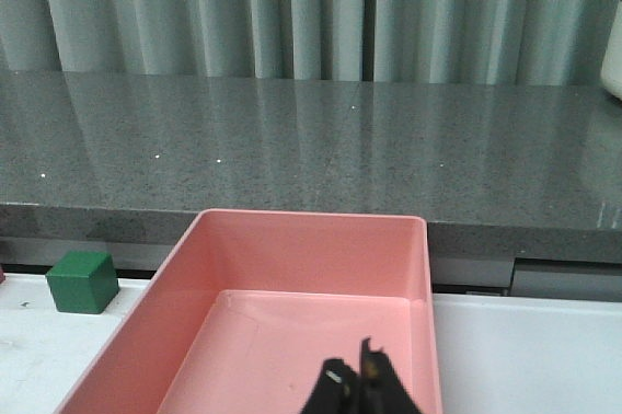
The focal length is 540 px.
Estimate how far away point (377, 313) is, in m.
0.585
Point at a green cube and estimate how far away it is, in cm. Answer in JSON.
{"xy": [83, 285], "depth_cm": 57.0}
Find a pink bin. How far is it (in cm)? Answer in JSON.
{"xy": [195, 388], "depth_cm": 48.8}
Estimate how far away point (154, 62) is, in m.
1.163
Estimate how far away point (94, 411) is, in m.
0.372
